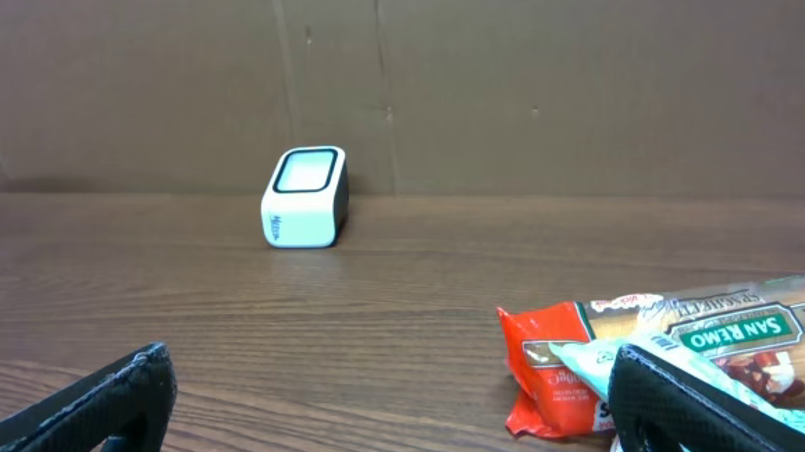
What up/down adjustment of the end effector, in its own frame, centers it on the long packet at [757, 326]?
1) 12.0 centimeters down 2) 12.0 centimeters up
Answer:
1
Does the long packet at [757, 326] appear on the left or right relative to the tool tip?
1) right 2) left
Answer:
1
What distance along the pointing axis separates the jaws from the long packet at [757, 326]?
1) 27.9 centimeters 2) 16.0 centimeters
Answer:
2
